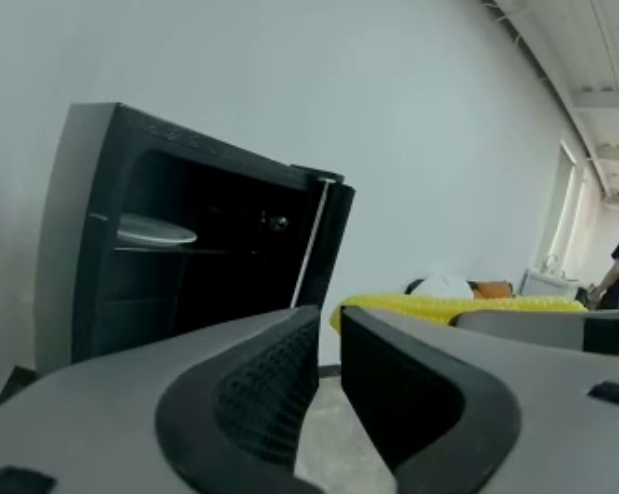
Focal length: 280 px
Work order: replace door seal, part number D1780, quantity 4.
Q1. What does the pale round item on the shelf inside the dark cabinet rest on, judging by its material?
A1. Possibly glass, but it's hard to tell

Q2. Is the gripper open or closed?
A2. The gripper looks nearly closed, with a small gap between its fingertips.

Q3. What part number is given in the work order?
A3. D1780

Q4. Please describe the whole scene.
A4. A small black fridge-like cabinet stands open against a pale wall, with a light round dish on a shelf inside it. Something yellow and bumpy is behind the gripper on the right, with more items further back. Part of a person can be seen at the far right edge, below a white ceiling.

Q5. What's the distance to the fridge at (178, 230) from the camera position?
A5. 46.4 cm

